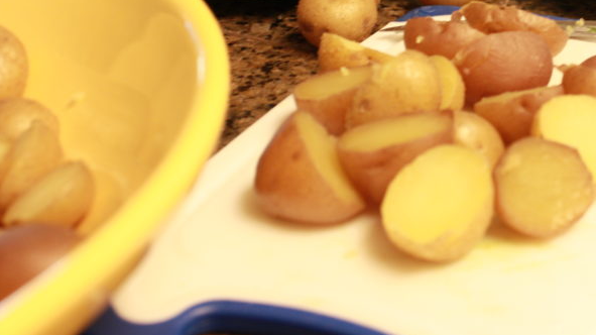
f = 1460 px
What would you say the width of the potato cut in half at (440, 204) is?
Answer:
45 millimeters
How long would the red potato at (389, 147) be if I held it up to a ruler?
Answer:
45 millimeters
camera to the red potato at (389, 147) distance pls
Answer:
542 millimeters
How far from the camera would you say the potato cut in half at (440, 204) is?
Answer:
534 millimeters
